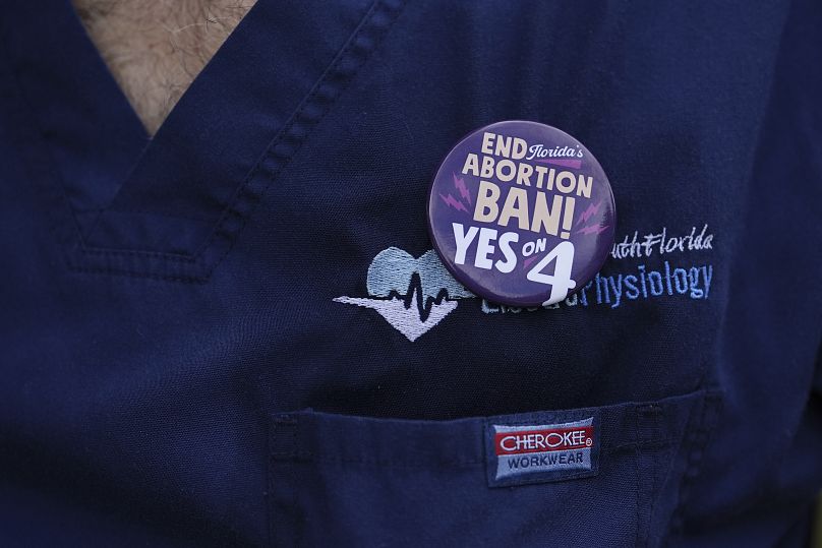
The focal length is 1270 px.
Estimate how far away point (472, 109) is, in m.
0.398
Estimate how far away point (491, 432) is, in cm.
39.1
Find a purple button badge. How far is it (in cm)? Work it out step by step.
Pixel: (522, 214)
Edges: (447, 157), (597, 270)
Size in the image = sqrt((597 - 447)^2 + (270 - 157)^2) = 188 px
Real size: about 5.7 cm
Distance from the camera = focal length * real size / size in the image = 1270 * 5.7 / 188 = 38.5 cm
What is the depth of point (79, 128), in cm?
40.4
